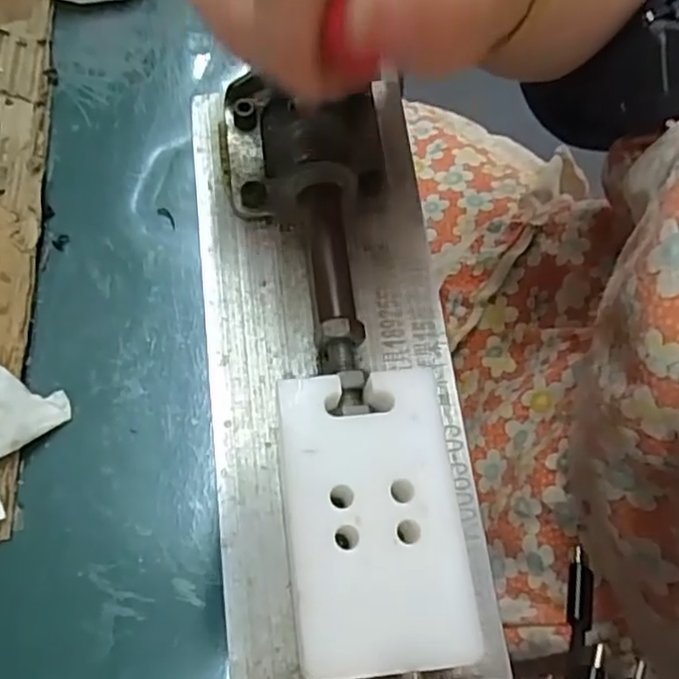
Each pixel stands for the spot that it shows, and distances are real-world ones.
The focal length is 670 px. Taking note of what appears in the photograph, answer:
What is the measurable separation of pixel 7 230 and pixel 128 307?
52 millimetres

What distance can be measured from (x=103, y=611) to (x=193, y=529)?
0.036 metres

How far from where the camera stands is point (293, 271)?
0.231 meters

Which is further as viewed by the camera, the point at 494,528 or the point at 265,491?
the point at 494,528

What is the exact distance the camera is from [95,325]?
22.7 centimetres

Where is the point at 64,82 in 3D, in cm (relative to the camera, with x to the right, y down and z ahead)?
(-11.1, -10.2, 26.5)

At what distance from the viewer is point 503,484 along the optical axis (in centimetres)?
35.1

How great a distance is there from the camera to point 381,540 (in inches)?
6.27

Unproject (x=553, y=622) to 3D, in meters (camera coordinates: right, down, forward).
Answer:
(0.094, 0.127, 0.297)

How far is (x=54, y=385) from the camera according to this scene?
0.713ft

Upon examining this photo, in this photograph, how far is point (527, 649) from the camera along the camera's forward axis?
29.7cm

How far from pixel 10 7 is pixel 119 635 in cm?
24.7

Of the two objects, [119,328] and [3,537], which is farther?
[119,328]

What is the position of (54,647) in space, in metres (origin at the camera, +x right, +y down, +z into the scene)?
(-0.086, 0.092, 0.187)

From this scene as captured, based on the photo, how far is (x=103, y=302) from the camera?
0.757 ft

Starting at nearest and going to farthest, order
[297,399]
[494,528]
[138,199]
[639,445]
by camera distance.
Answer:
[297,399]
[639,445]
[138,199]
[494,528]

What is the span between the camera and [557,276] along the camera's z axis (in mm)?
411

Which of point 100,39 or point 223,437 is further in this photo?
point 100,39

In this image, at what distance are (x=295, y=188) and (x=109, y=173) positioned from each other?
0.279 feet

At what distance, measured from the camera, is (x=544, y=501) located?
317mm

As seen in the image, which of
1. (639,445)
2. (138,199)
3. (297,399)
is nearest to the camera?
(297,399)

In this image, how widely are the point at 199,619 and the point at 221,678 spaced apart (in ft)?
0.059

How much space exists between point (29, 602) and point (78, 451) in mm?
48
